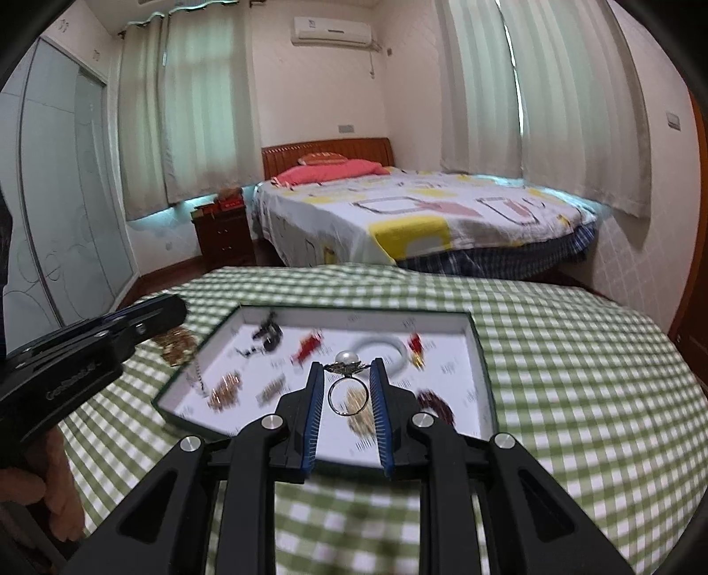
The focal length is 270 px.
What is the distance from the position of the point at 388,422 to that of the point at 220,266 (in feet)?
7.683

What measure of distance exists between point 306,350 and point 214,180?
7.759ft

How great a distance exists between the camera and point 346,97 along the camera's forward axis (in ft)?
7.380

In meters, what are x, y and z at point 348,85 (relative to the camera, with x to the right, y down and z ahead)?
(0.035, -2.317, 2.186)

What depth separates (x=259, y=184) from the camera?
217.8 centimetres

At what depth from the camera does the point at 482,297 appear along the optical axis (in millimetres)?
398

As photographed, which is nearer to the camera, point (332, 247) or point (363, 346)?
point (363, 346)

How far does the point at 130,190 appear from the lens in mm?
1707

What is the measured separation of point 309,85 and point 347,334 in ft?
9.279

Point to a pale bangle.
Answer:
[383, 345]

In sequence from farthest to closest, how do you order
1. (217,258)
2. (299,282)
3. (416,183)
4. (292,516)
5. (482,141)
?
(217,258) → (482,141) → (416,183) → (299,282) → (292,516)

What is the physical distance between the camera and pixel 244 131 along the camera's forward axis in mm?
1940

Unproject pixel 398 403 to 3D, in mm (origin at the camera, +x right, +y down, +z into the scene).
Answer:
(18, 34, 87)

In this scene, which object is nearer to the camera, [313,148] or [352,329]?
[352,329]

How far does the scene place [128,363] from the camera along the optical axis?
0.337m

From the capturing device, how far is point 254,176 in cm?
216.4

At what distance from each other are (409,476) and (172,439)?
0.277m

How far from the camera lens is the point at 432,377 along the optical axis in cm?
27.7
